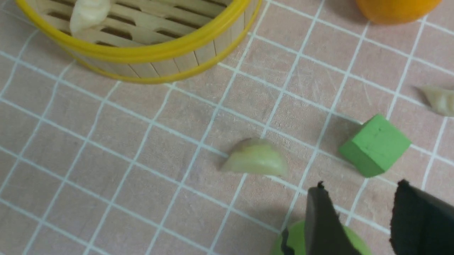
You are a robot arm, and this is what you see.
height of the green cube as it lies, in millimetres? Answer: 38 millimetres
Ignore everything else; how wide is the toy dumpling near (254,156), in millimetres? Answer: 32 millimetres
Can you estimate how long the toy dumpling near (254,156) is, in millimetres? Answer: 48 millimetres
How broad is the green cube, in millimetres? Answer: 46 millimetres
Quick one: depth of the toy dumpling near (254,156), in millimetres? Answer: 267 millimetres
